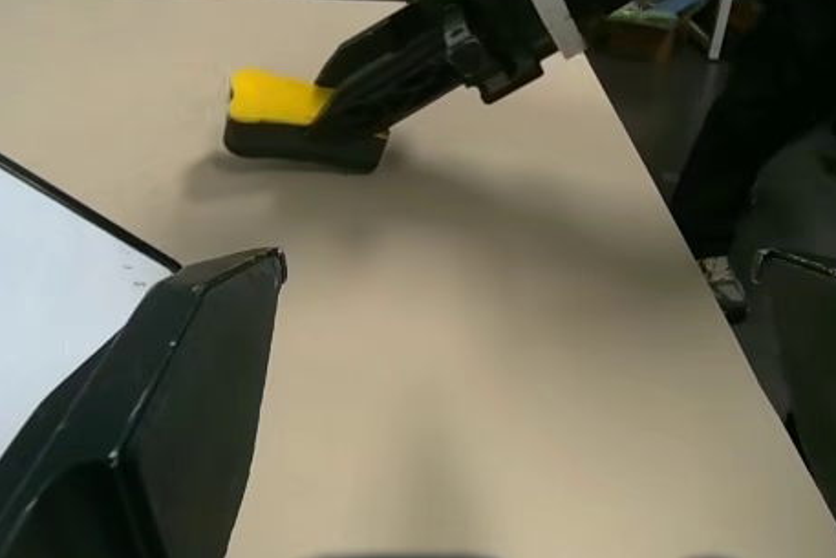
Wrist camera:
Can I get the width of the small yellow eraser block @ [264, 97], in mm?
~20 mm

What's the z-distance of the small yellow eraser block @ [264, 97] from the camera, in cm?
~30.5 cm

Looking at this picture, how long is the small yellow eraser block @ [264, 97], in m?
~0.040 m

